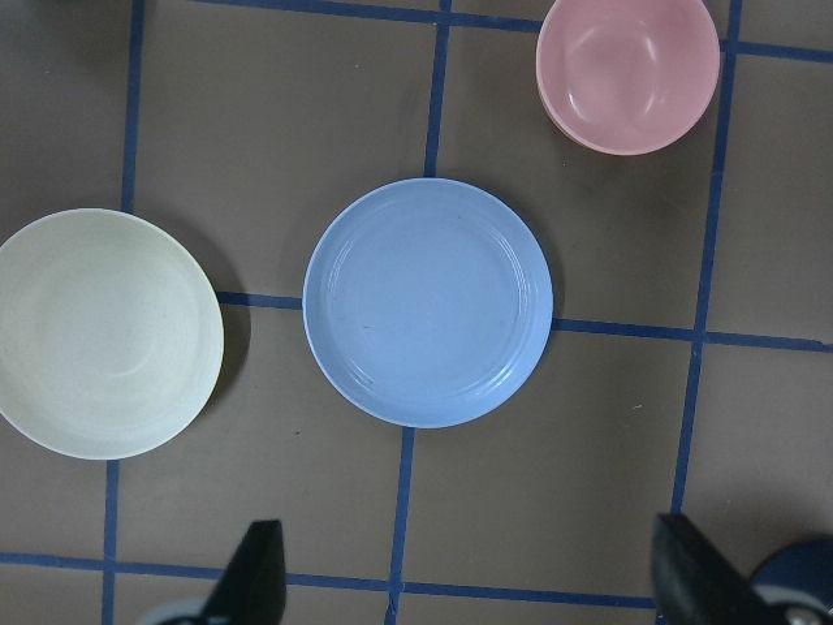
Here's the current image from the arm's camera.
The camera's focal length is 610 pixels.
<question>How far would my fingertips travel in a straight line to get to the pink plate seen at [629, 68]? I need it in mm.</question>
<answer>443</answer>
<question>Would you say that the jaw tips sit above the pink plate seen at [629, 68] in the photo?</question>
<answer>no</answer>
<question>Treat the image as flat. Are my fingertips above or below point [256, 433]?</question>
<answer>below</answer>
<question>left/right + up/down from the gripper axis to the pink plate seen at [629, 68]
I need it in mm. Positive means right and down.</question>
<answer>156, -217</answer>
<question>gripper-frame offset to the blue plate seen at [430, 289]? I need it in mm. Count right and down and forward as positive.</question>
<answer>-4, -38, 351</answer>
